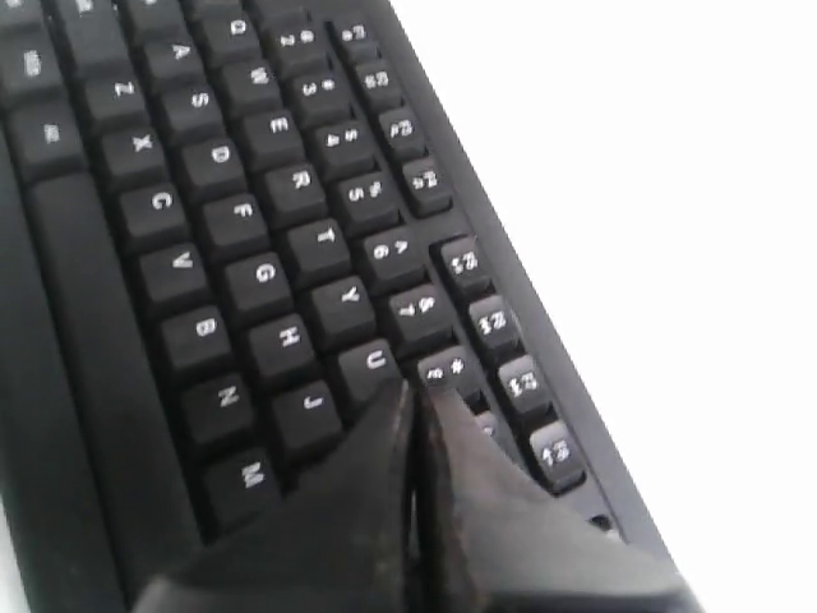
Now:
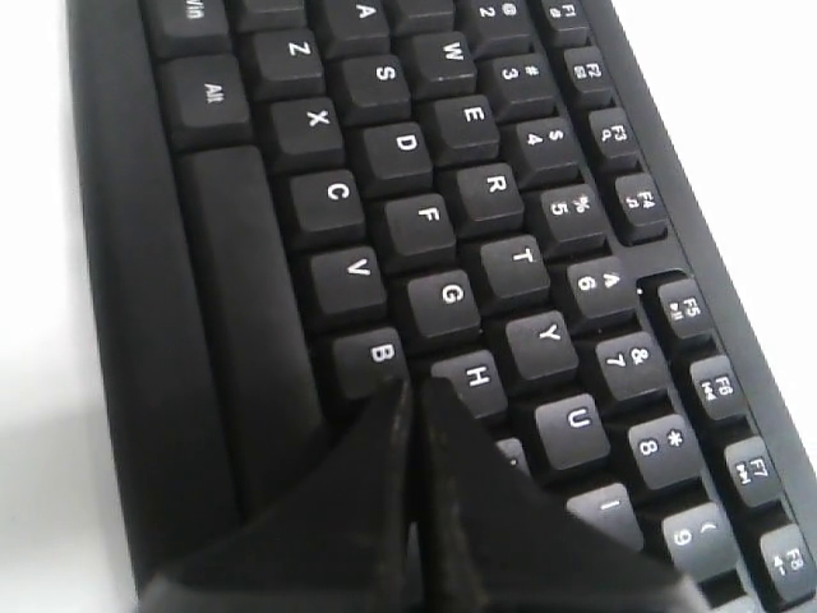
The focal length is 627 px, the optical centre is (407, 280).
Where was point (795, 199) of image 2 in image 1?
[590, 165]
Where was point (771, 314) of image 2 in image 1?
[570, 262]
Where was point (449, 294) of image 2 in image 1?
[263, 273]
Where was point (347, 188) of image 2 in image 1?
[170, 197]
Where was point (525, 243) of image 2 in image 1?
[327, 224]
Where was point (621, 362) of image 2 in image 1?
[411, 310]
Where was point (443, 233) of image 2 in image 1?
[256, 224]
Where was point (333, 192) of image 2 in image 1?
[157, 202]
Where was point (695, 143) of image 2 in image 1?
[498, 128]
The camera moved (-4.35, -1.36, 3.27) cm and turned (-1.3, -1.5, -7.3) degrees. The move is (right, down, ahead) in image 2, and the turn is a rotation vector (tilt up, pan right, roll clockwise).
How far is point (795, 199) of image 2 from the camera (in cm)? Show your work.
Match in image 1: (590, 165)
Lens distortion: small
Corrected for the turn = (590, 165) rotated by (1.3, 1.5, 7.3) degrees = (623, 175)
Parallax in x = 623 - 795 = -172 px
Pixels from centre = 623 - 407 = 216 px
Depth = (focal length · move right - pixels from centre · move ahead) / parallax = (627 · (-4.35) - 216 · 3.27) / (-172) = (-2727.45 - 706.32) / (-172) = -3433.77 / (-172) = 20.0 cm
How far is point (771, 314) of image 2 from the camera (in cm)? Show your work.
Match in image 1: (570, 262)
Lens distortion: small
Corrected for the turn = (570, 262) rotated by (1.3, 1.5, 7.3) degrees = (590, 270)
Parallax in x = 590 - 771 = -181 px
Pixels from centre = 590 - 407 = 183 px
Depth = (focal length · move right - pixels from centre · move ahead) / parallax = (627 · (-4.35) - 183 · 3.27) / (-181) = (-2727.45 - 598.41) / (-181) = -3325.86 / (-181) = 18.4 cm
